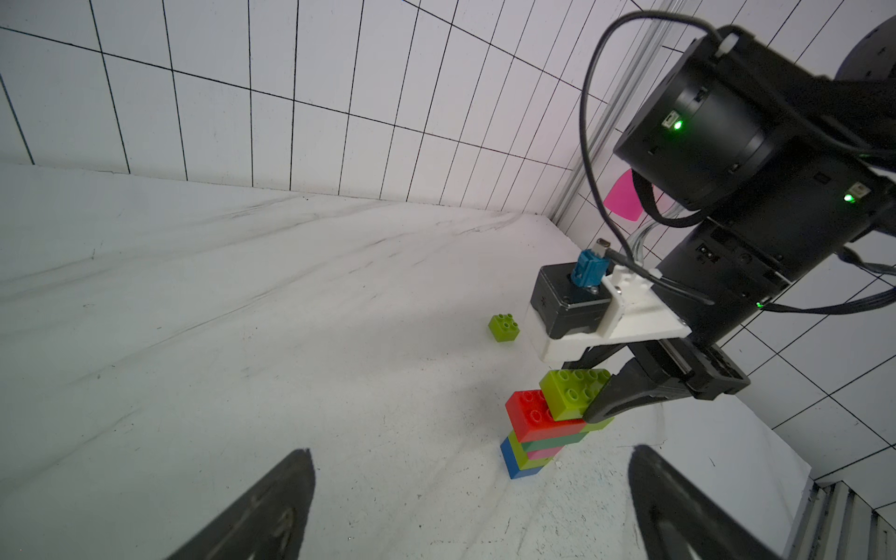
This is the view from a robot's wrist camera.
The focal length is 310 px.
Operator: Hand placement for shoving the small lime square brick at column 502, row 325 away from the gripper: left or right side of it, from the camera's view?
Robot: Left.
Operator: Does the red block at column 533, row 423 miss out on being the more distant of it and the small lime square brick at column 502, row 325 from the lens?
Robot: Yes.
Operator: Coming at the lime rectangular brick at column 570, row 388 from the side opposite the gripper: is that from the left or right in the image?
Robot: Right.
